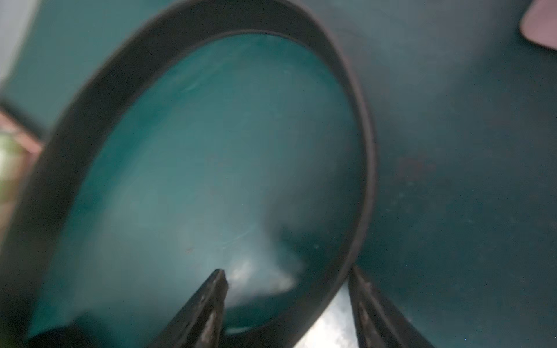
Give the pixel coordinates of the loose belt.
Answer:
(367, 157)

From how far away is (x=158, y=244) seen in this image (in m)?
0.15

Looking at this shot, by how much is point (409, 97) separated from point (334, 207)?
0.242ft

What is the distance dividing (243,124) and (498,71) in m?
0.15

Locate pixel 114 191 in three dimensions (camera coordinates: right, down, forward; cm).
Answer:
(-14.3, 1.7, 16.7)

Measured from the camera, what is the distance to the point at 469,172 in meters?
0.10

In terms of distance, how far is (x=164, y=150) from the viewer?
0.16 metres

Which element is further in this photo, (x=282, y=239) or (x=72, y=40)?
(x=72, y=40)

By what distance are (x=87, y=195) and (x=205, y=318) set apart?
182 millimetres

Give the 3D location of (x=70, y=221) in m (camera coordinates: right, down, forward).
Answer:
(-0.191, 0.042, 0.176)

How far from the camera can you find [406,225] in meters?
0.11

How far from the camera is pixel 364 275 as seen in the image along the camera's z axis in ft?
0.27

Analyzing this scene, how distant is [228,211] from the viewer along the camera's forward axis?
0.14 metres

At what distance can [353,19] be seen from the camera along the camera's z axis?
4.93 inches

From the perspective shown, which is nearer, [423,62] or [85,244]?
[423,62]

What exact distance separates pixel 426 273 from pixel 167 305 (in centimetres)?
17.6

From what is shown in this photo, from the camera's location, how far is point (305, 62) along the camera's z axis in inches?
5.12

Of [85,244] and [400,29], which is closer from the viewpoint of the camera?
[400,29]
